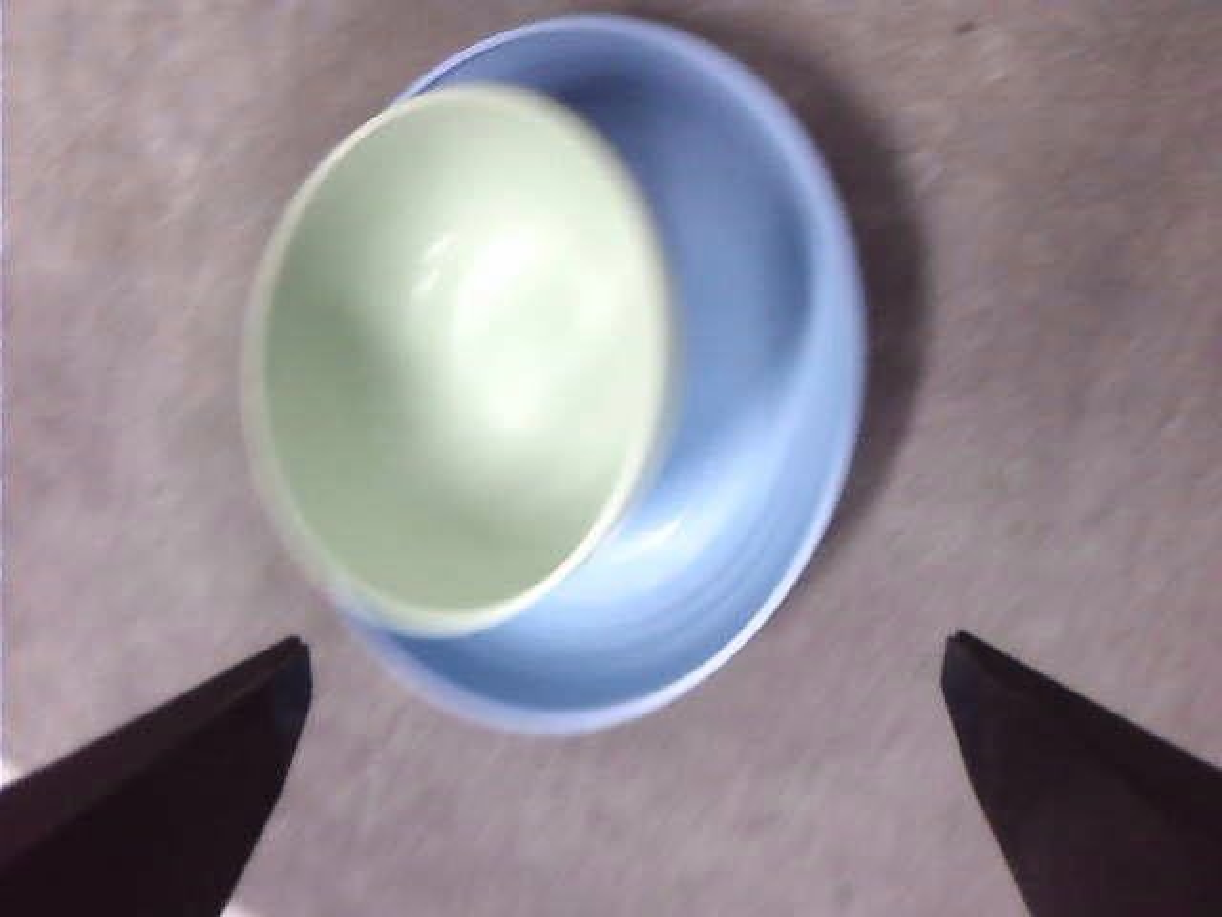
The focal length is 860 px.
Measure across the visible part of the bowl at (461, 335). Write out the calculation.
True size ≈ 14.5 cm
Edge pixels: (448, 634), (470, 86)
Apparent size = √((470 − 448)² + (634 − 86)²) = 548 px
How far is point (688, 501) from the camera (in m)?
0.257
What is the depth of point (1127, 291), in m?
0.204
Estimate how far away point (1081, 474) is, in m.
0.209
